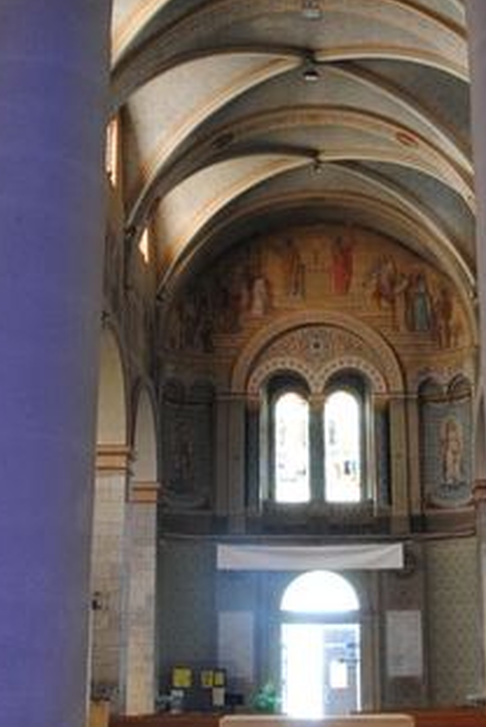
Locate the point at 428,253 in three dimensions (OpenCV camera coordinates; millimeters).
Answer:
(3504, -2064, 25582)

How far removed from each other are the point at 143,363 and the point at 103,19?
16.7 m

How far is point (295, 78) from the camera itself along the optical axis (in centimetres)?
1856

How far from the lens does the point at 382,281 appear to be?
26.2 metres

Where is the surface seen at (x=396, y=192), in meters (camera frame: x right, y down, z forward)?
(2.61, -2.90, 23.04)

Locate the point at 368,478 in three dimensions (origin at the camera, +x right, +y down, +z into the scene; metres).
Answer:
(2.35, 2.12, 25.99)

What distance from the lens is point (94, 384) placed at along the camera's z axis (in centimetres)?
529

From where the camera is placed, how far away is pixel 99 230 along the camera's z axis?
5.52m

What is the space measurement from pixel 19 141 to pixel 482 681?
20.7 meters

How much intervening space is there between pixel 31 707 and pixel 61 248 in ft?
5.39

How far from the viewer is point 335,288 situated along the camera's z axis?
85.9 ft

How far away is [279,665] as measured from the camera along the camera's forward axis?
25254 mm

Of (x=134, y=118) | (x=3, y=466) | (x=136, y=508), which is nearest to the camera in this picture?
(x=3, y=466)

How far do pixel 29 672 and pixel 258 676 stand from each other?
2074 cm

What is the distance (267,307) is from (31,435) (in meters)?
21.3

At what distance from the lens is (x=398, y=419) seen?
25.9 m

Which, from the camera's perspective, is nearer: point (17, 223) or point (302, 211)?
point (17, 223)

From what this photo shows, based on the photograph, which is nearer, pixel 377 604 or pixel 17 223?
pixel 17 223

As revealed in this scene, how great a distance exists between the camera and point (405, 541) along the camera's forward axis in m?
25.2

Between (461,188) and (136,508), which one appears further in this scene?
(136,508)

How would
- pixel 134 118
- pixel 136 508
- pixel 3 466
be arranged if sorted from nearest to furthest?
pixel 3 466
pixel 134 118
pixel 136 508

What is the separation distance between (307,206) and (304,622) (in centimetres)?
760

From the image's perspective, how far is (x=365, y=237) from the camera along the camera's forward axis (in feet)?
86.2
